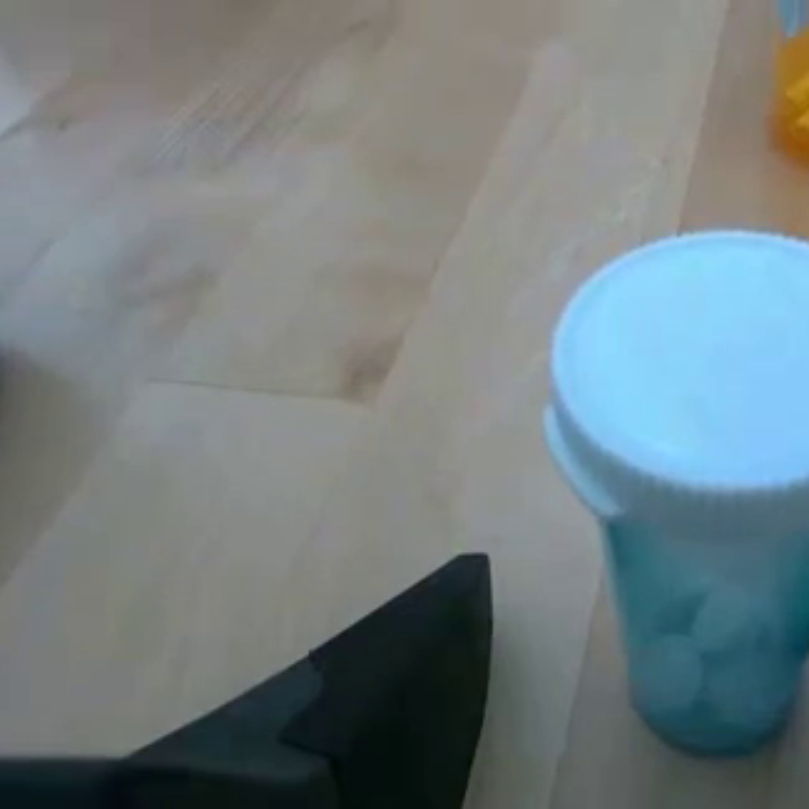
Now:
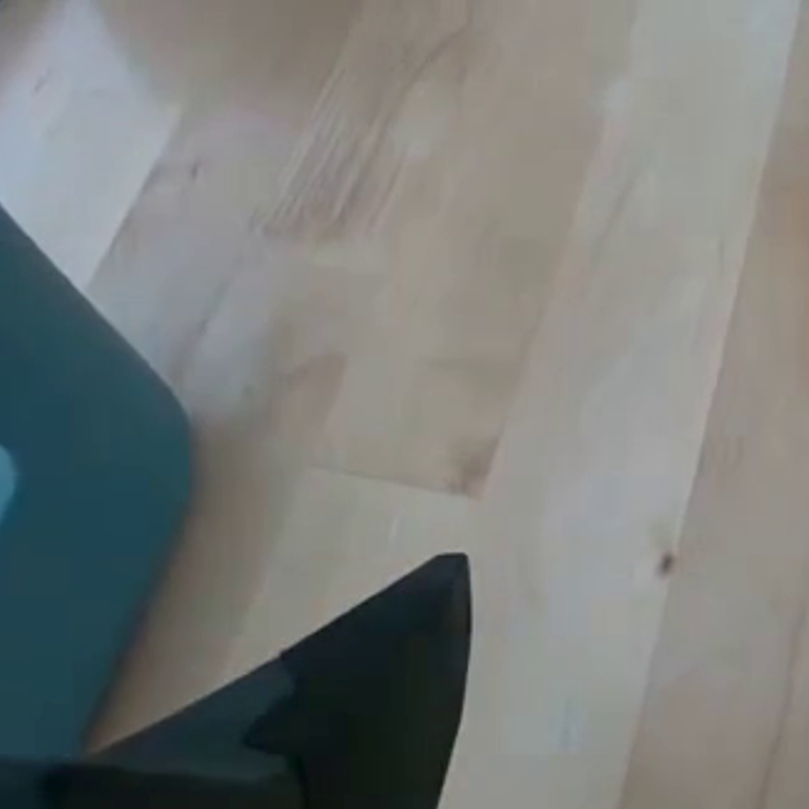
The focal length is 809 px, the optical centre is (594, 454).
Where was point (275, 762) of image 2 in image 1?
on the gripper
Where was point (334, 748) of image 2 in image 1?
on the gripper
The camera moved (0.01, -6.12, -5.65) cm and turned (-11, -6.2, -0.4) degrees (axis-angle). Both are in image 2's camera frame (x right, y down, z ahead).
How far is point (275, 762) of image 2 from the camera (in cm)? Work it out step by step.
Match in image 1: it moves with the camera, so can't triangulate
Depth by eye ≈ 5.7 cm
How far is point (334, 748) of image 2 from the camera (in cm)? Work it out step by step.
Match in image 1: it moves with the camera, so can't triangulate
Depth by eye ≈ 6.5 cm
